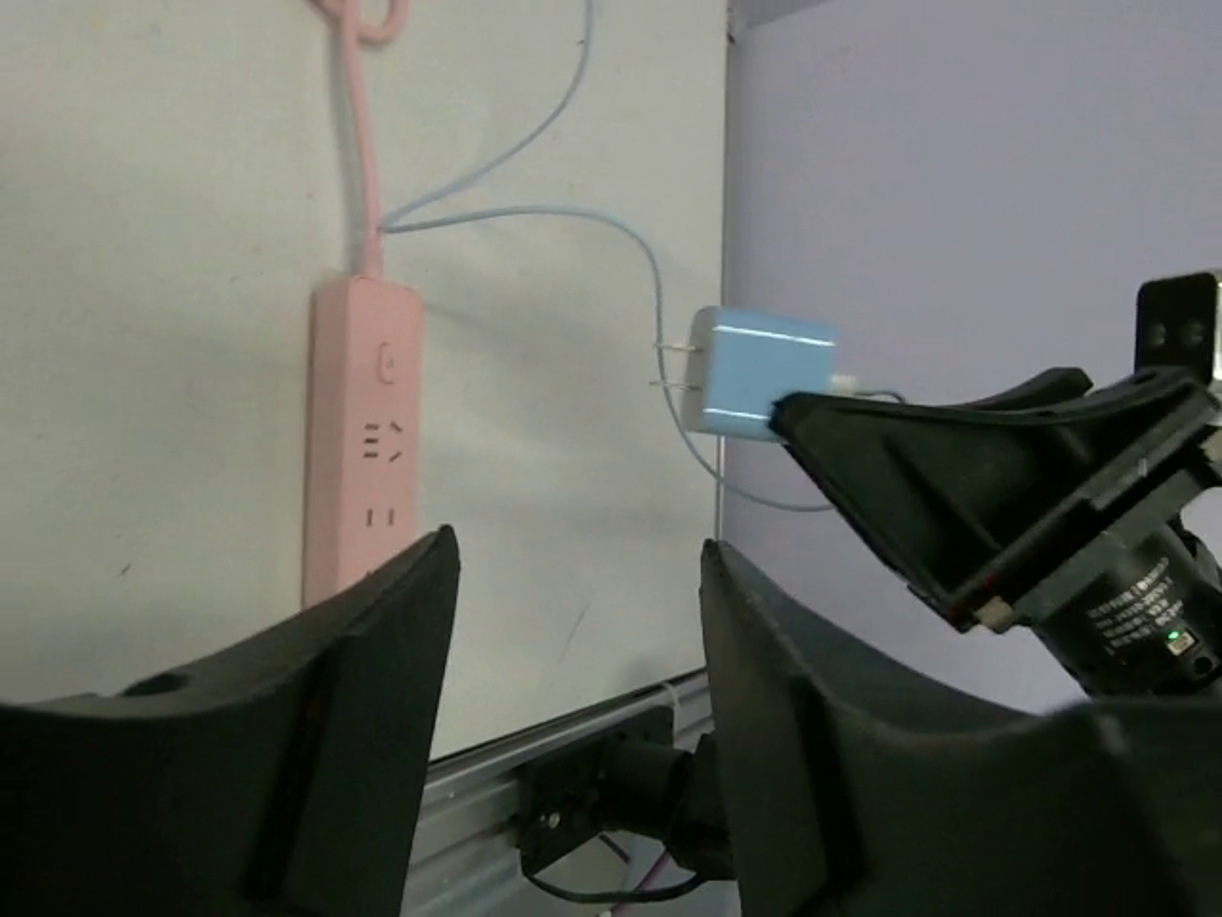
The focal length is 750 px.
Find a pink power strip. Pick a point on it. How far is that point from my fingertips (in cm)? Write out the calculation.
Where the fingertips would meet: at (578, 552), depth ≈ 14.9 cm
Pink power strip: at (367, 362), depth ≈ 33.9 cm
Ahead = object depth − fingertip depth = 33.9 − 14.9 = 19.0 cm
Right of the fingertips ≈ -10.3 cm
Down from the fingertips ≈ -6.4 cm
Straight-line distance = √(ahead² + right² + down²) = √(19.0² + (-10.3)² + (-6.4)²) = 22.5 cm
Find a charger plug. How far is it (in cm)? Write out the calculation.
Pixel: (749, 358)
Edges: (685, 366), (854, 389)
Size in the image = √((854 − 685)² + (389 − 366)²) = 171 px
True size ≈ 5.9 cm
Depth = focal length × true size ÷ size in the image = 750 × 5.9 ÷ 171 = 25.9 cm
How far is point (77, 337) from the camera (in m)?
0.26
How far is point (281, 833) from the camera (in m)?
0.07
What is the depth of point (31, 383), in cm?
25.2
